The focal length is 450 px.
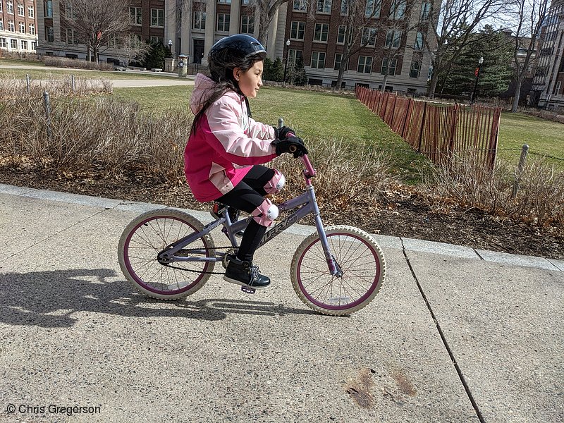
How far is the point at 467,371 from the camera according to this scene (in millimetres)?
2908

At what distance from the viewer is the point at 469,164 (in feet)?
20.4

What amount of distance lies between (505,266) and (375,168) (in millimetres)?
2325

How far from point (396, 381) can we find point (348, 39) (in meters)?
60.2

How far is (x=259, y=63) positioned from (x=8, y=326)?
94.3 inches

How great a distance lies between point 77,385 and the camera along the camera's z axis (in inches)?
98.2

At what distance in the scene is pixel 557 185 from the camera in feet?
18.6

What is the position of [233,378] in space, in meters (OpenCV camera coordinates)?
(-0.29, 0.99, 2.67)

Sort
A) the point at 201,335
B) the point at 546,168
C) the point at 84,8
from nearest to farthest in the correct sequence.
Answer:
the point at 201,335 → the point at 546,168 → the point at 84,8

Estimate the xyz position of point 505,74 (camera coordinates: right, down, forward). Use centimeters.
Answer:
(2939, -1800, 5912)

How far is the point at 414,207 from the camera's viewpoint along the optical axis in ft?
20.1

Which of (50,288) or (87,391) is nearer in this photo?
(87,391)

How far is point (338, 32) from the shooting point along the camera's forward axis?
6378 centimetres

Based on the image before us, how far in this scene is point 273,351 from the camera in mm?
2963

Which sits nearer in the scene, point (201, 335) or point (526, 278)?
point (201, 335)

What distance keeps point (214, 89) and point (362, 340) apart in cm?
197

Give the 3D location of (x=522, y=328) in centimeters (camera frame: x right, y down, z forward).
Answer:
(185, 90, 346)

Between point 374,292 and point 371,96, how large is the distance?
91.3 ft

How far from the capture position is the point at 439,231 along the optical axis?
5395mm

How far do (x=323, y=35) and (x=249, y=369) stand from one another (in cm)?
6680

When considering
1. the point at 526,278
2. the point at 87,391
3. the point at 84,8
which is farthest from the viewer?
the point at 84,8

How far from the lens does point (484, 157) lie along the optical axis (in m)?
6.82

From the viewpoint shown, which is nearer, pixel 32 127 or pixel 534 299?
pixel 534 299
